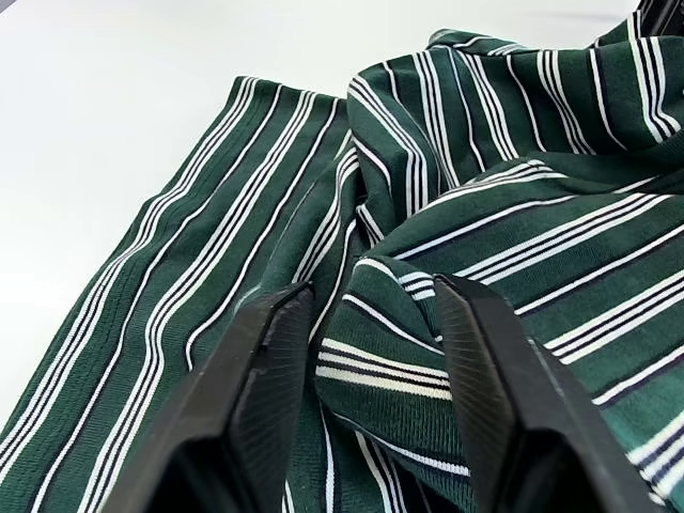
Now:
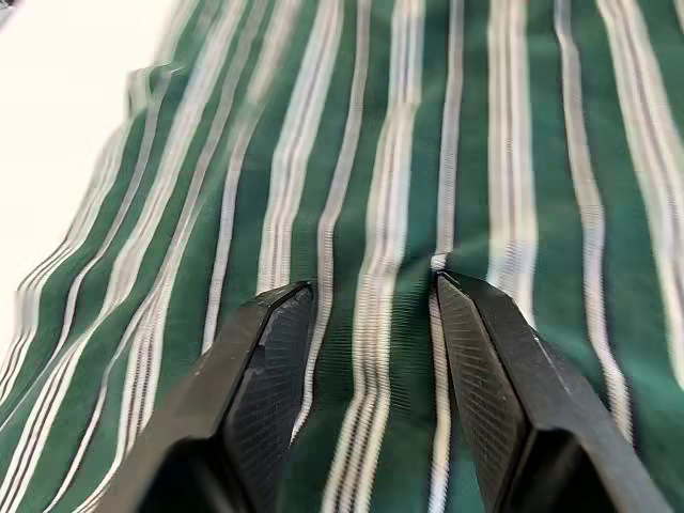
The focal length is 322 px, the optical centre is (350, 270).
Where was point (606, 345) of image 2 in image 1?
out of view
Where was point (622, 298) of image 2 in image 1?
out of view
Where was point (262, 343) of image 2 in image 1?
on the gripper
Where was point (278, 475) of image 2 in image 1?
on the gripper
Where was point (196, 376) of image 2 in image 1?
on the gripper
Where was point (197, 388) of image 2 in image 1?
on the gripper
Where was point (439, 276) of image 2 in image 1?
on the gripper
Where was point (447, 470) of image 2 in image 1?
out of view
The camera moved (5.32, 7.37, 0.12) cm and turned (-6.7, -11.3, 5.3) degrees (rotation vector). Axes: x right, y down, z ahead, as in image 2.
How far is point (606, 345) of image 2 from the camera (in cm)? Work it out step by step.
In image 1: out of view, so can't triangulate
Depth by eye ≈ 7.9 cm
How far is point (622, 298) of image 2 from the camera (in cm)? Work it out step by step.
In image 1: out of view, so can't triangulate
Depth by eye ≈ 8.1 cm
